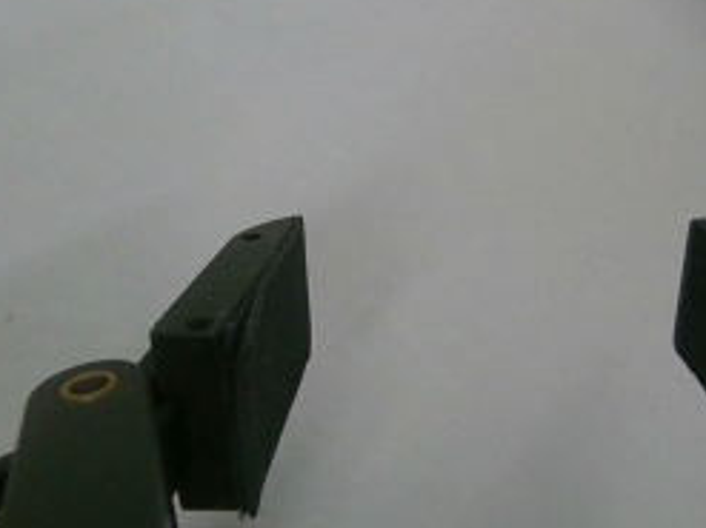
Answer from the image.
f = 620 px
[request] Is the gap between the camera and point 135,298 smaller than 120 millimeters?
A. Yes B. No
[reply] B
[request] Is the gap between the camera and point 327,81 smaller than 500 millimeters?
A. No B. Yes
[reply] B
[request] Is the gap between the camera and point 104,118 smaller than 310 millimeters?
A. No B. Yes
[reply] B
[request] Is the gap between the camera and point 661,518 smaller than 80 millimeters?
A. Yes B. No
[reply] B
